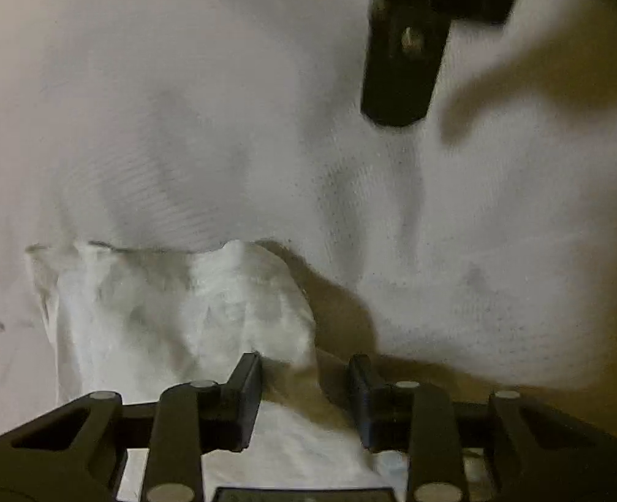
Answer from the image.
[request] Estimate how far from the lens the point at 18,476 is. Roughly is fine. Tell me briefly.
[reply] Depth: 2in.
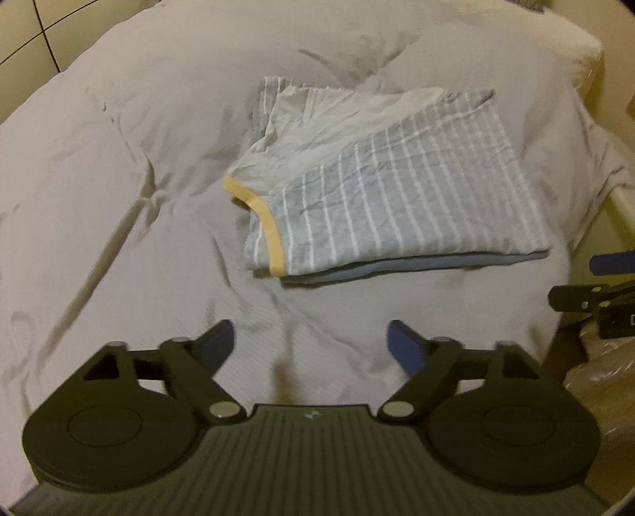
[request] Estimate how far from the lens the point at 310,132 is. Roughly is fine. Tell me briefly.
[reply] Depth: 13in.
